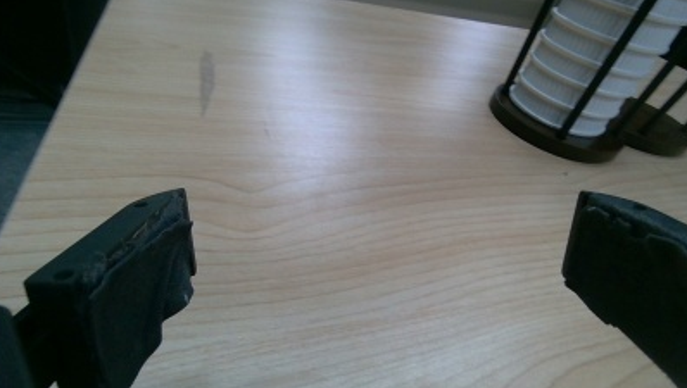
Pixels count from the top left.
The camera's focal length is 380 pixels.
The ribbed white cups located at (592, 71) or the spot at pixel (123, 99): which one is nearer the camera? The spot at pixel (123, 99)
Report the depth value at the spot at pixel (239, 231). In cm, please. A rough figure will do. 16cm
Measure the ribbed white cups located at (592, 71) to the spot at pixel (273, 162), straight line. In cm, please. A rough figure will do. 22cm
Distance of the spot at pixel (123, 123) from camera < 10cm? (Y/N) N
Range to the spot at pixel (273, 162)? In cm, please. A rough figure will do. 20cm
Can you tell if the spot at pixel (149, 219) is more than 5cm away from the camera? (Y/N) Y
